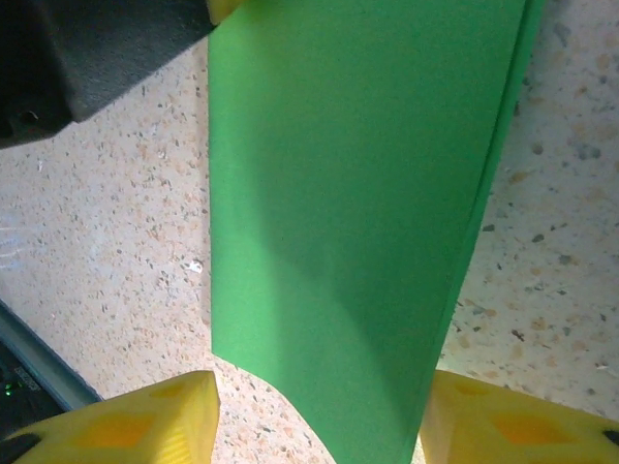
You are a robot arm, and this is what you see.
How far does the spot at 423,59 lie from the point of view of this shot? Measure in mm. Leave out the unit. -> 90
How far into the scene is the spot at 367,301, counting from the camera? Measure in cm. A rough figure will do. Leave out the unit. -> 11
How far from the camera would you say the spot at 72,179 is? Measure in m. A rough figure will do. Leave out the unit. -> 0.22
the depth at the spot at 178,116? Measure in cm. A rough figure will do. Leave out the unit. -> 15
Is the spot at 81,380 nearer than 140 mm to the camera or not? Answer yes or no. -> No.
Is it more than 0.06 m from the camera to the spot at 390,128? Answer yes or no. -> Yes.
